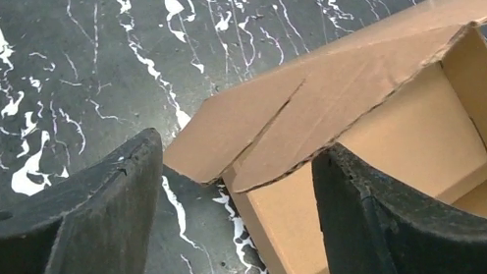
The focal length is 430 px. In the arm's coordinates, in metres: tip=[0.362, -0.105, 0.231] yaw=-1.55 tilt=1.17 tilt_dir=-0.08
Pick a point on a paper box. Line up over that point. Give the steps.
Paper box: pixel (456, 155)
Going straight down, the gripper lands at: (174, 176)
Offset right in the picture ≈ 0.273 m
Offset up in the picture ≈ 0.025 m
Picture right, in the arm's axes = (cos(yaw), sin(yaw)) = (cos(-1.55), sin(-1.55)) = (0.021, -1.000)
Picture up, in the arm's axes = (-sin(yaw), cos(yaw)) = (1.000, 0.021)
Move = offset right · picture right + offset up · picture up = 0.273 · (0.021, -1.000) + 0.025 · (1.000, 0.021) = (0.031, -0.272) m
New position = tip + move = (0.362, -0.105) + (0.031, -0.272) = (0.393, -0.377) m
Distance to move = √(0.031² + (-0.272)²) = 0.274 m
Lined up already (within 0.02 m)? 0.274 ≥ 0.02, so no
